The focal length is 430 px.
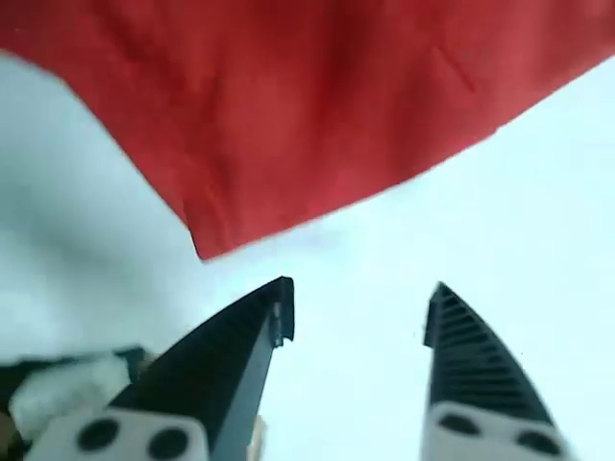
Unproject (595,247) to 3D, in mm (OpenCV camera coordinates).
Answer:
(95, 6, 149)

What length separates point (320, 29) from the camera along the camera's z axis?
12.2 cm

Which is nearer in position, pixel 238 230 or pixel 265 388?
pixel 238 230

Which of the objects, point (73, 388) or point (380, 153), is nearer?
point (380, 153)

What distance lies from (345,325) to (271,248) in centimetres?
4.6

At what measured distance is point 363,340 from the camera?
181 mm

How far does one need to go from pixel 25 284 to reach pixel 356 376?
0.146 metres

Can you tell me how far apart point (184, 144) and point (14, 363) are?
0.466 feet

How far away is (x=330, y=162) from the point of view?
0.142 metres

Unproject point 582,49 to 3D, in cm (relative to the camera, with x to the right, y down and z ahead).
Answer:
(7.2, -5.0, 11.8)

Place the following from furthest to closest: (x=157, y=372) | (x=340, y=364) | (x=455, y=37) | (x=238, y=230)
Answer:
(x=340, y=364), (x=238, y=230), (x=455, y=37), (x=157, y=372)

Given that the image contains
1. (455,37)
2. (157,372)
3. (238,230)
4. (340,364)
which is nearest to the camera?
(157,372)

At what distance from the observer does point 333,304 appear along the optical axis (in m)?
0.173

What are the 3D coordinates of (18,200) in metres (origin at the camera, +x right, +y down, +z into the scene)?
(-0.111, -0.011, 0.161)

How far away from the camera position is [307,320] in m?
0.178

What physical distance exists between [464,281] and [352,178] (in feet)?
0.194

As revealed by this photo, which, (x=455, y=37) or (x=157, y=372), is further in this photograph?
(x=455, y=37)

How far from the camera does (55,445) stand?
0.226 ft

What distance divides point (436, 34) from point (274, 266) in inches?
3.77

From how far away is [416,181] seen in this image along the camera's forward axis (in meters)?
0.144

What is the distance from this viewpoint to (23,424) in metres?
0.193

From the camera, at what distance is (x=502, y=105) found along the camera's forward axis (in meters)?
0.129

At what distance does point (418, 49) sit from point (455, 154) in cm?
3.4
